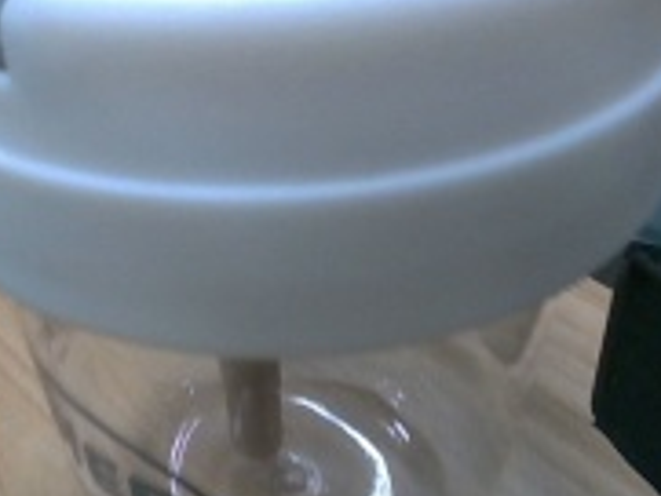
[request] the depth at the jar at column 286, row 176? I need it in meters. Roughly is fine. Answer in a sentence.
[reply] From the lens, the jar at column 286, row 176 is about 0.07 m away.
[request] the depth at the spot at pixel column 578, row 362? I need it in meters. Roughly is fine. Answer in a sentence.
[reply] From the lens, the spot at pixel column 578, row 362 is about 0.18 m away.
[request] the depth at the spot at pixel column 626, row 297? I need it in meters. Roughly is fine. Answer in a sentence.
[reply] From the lens, the spot at pixel column 626, row 297 is about 0.09 m away.
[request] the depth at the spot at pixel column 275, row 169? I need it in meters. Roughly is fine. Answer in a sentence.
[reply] From the lens, the spot at pixel column 275, row 169 is about 0.07 m away.
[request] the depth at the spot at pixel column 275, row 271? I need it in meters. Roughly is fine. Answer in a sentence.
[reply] From the lens, the spot at pixel column 275, row 271 is about 0.07 m away.
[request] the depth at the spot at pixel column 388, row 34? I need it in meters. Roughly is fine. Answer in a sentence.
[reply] From the lens, the spot at pixel column 388, row 34 is about 0.06 m away.
